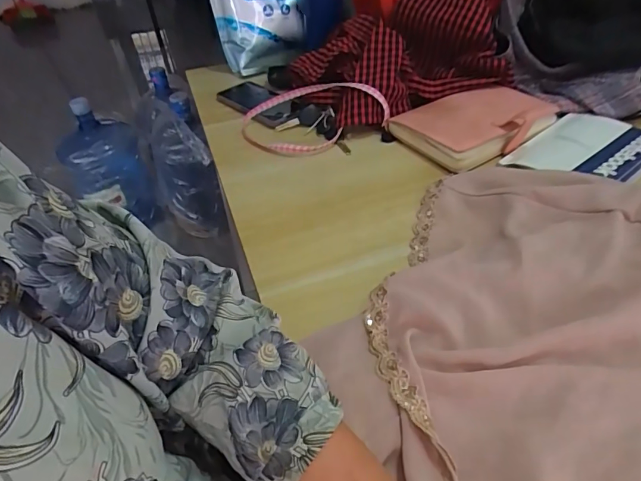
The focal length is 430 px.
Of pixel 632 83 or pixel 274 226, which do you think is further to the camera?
pixel 632 83

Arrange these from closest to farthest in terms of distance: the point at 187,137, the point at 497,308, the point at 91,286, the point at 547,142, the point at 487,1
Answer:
the point at 91,286, the point at 497,308, the point at 547,142, the point at 487,1, the point at 187,137

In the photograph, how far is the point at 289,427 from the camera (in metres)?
0.268

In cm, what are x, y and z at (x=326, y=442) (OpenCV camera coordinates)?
(0.4, 12.3, 26.2)

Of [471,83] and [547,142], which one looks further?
[471,83]

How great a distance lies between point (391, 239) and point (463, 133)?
0.208m

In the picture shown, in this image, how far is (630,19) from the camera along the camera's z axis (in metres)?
0.617

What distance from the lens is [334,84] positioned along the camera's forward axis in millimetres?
652

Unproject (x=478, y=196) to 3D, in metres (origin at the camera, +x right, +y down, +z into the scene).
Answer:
(0.188, -0.053, 0.518)

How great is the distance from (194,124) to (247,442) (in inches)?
48.27

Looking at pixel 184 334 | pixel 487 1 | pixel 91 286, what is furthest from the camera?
pixel 487 1

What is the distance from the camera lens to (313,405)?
10.99 inches

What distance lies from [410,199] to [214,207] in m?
1.027

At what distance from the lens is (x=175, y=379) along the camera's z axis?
290 mm

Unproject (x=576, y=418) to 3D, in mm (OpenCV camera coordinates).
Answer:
(185, 129, 317)

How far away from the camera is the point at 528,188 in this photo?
19.82 inches

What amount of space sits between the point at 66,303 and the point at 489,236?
0.410m

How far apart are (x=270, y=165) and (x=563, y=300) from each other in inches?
16.00

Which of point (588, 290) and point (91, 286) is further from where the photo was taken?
point (588, 290)

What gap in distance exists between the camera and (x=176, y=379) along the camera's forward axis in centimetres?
29.0

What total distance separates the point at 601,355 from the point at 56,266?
0.392 metres

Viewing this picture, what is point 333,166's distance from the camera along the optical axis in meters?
0.613

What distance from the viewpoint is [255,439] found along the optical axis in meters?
0.271
